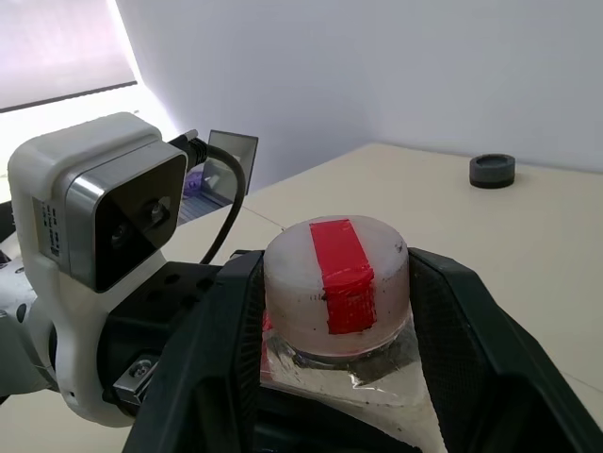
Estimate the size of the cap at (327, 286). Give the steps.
Real size ≈ 3.6 cm
Edge pixels: (266, 289), (408, 283)
Size in pixels = √((408 − 266)² + (289 − 283)²) = 142 px
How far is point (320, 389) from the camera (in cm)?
9.9
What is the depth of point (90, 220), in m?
0.099
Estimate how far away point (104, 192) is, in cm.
9.7
